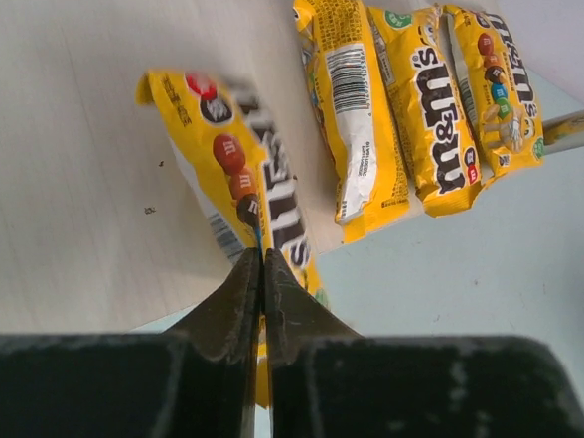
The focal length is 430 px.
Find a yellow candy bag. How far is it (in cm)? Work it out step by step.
Pixel: (499, 94)
Edges: (476, 12), (519, 168)
Apparent size = √((519 - 476)² + (168 - 12)²) = 162 px
Physical size ≈ 10.5 cm
Depth = focal length · physical size / apparent size = 430 · 10.5 / 162 = 27.9 cm
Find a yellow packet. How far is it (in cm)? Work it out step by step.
Pixel: (434, 130)
Edges: (404, 15), (455, 211)
Apparent size = √((455 - 404)² + (211 - 15)²) = 203 px
Physical size ≈ 11.5 cm
Depth = focal length · physical size / apparent size = 430 · 11.5 / 203 = 24.4 cm
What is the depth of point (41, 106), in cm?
16.3
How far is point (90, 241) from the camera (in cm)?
16.5
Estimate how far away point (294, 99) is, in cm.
22.2
